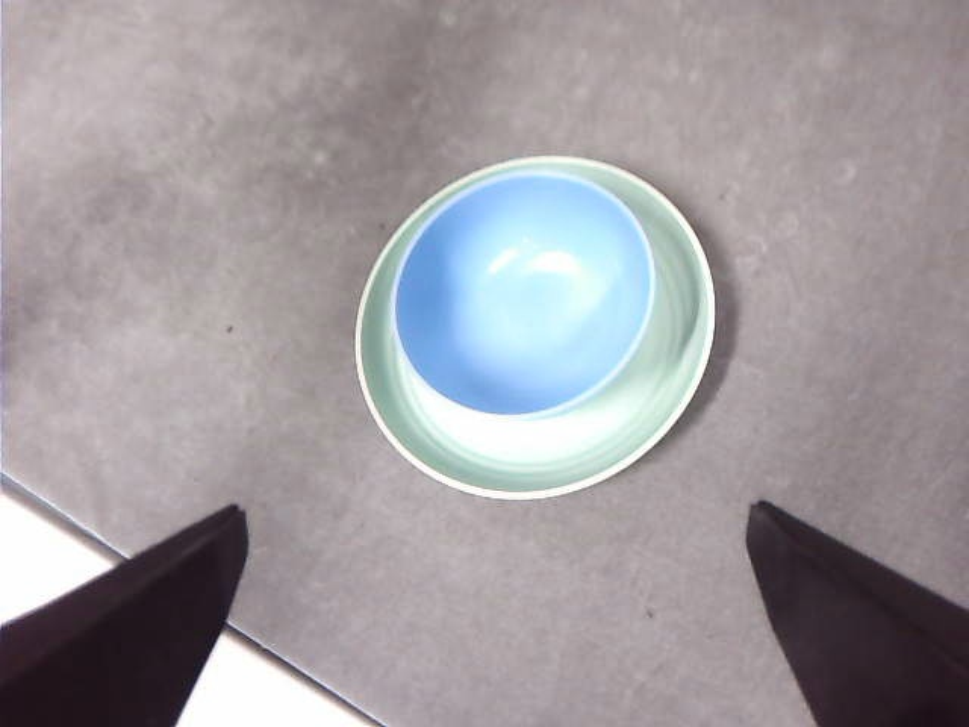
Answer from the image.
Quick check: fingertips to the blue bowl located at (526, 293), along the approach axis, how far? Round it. About 0.29 m
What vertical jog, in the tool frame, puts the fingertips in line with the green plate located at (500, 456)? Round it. Down by 0.11 m
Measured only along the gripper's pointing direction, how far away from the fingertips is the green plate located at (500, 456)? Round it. About 0.23 m
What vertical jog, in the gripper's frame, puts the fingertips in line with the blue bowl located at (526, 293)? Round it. Down by 0.04 m
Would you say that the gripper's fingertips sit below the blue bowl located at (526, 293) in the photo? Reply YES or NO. YES
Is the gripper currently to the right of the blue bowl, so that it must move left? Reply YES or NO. NO
